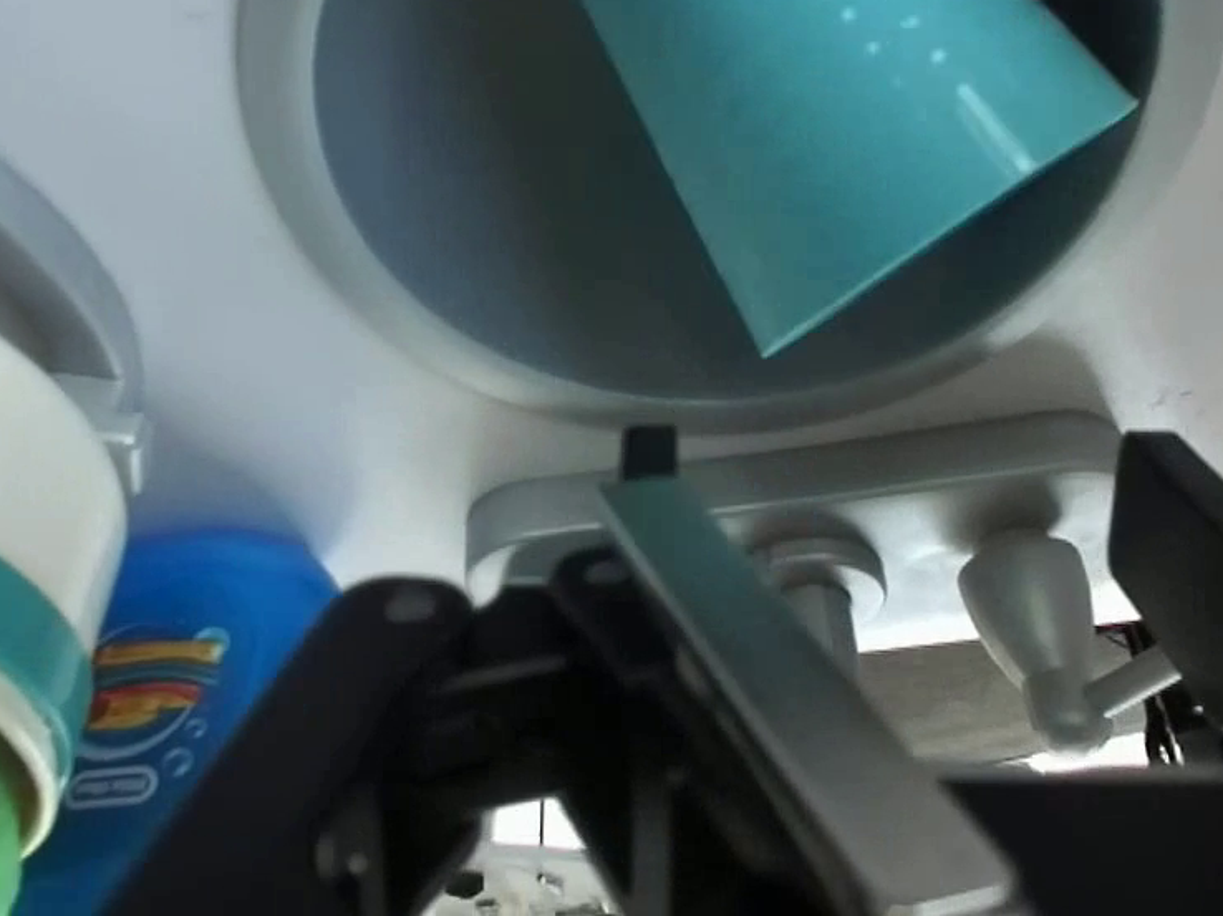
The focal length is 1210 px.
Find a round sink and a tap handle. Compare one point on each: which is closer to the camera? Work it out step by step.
Round sink: pixel (280, 55), depth ~ 19.4 cm
Tap handle: pixel (1023, 600), depth ~ 26.8 cm
Compare the depths: 19.4 < 26.8
Answer: round sink
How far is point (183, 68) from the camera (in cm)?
19.7
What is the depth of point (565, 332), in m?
0.249
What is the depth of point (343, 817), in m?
0.091
